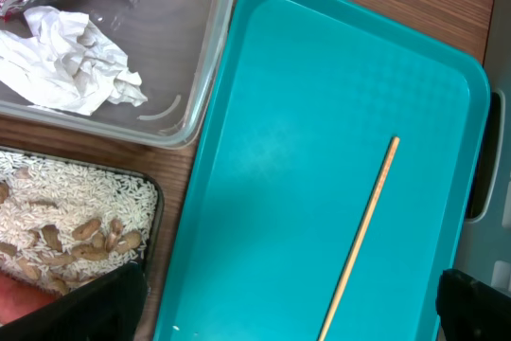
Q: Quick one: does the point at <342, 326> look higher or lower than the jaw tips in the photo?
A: Lower.
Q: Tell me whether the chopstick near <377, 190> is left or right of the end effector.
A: Right.
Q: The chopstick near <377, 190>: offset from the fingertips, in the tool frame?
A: Right by 9.2 cm, down by 9.4 cm, forward by 22.0 cm.
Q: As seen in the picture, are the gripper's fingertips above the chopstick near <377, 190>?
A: No.
